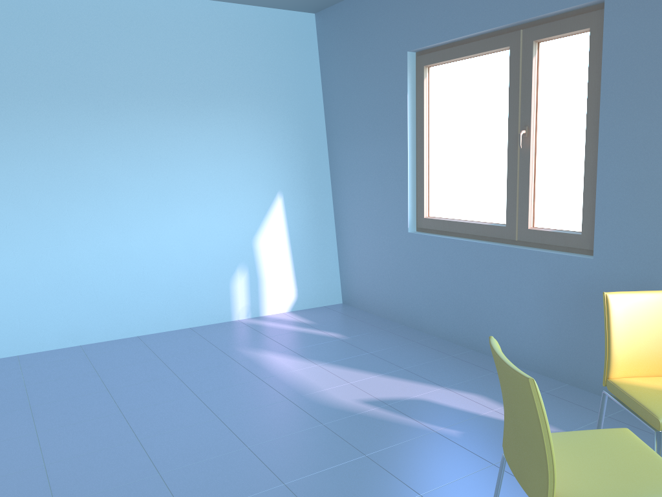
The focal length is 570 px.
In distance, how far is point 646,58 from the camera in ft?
8.55

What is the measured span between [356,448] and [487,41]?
2.45m

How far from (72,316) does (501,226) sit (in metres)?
2.95

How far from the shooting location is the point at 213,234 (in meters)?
4.44

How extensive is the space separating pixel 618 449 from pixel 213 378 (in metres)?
2.28

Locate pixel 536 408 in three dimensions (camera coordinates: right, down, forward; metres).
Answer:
(0.51, 0.40, 1.43)

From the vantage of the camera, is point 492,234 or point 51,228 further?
point 51,228

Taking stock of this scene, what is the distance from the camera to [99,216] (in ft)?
13.2

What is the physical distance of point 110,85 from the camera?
160 inches

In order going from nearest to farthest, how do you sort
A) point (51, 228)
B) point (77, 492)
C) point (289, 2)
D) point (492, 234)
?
point (77, 492) → point (492, 234) → point (51, 228) → point (289, 2)

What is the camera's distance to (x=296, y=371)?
3441 millimetres

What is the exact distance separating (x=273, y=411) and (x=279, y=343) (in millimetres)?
1103

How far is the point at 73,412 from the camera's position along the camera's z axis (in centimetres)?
294

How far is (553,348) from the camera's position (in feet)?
10.5

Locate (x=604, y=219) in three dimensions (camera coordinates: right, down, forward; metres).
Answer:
(1.36, -0.14, 2.86)

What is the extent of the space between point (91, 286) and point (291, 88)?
7.37 feet

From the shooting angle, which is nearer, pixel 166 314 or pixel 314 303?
pixel 166 314

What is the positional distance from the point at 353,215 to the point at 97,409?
99.4 inches

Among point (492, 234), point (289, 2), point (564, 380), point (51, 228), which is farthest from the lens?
point (289, 2)

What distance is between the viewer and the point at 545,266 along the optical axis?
319 cm

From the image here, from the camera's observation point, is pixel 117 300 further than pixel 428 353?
Yes

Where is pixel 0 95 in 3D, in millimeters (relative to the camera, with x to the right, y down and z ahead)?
(-2140, -991, 3717)

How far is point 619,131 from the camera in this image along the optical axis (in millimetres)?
2746
